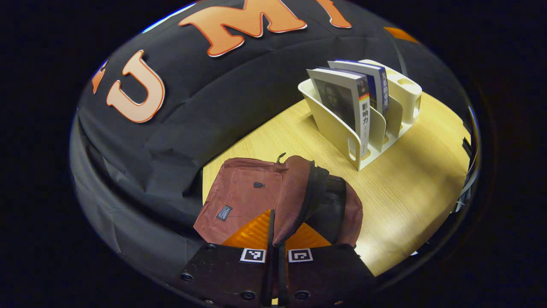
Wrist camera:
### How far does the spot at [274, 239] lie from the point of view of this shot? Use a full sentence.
From the viewpoint of this photo, the spot at [274, 239] is 83 mm away.

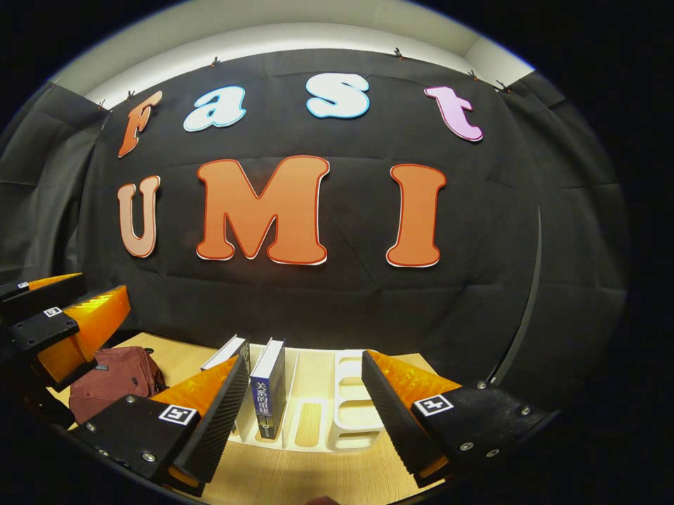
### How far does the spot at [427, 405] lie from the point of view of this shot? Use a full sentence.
From the viewpoint of this photo, the spot at [427, 405] is 70 mm away.

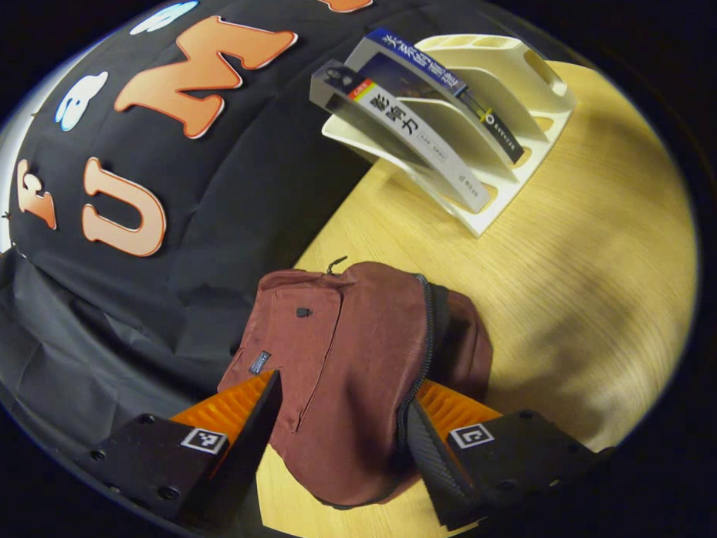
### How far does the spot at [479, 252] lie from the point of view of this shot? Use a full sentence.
From the viewpoint of this photo, the spot at [479, 252] is 238 mm away.

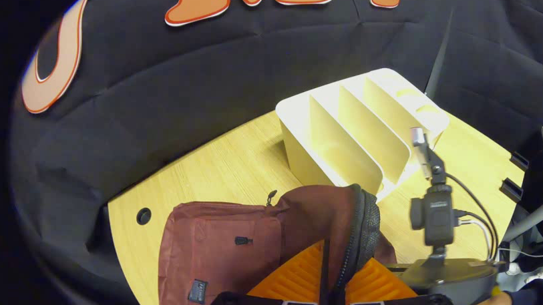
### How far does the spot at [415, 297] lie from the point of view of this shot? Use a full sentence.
From the viewpoint of this photo, the spot at [415, 297] is 51 mm away.

